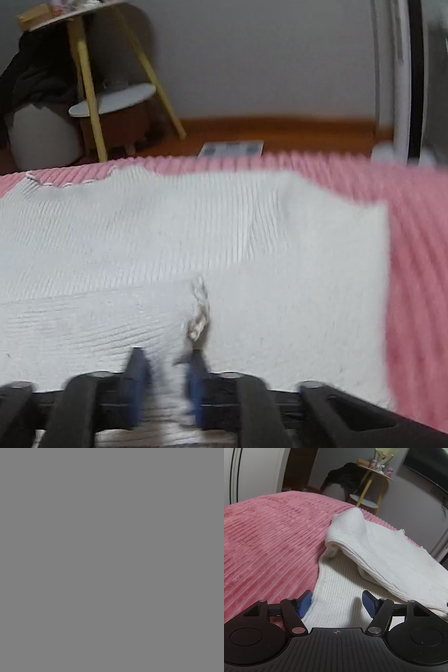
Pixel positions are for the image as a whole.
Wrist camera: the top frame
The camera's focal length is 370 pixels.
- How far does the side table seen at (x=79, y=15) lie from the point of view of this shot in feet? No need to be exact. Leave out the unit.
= 4
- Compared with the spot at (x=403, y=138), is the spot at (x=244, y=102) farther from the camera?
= Yes.
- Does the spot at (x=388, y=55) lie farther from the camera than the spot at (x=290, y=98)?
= No.
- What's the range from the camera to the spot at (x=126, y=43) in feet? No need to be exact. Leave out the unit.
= 5
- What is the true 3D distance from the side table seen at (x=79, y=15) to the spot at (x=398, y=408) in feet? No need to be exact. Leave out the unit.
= 5
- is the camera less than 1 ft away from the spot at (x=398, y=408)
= Yes.
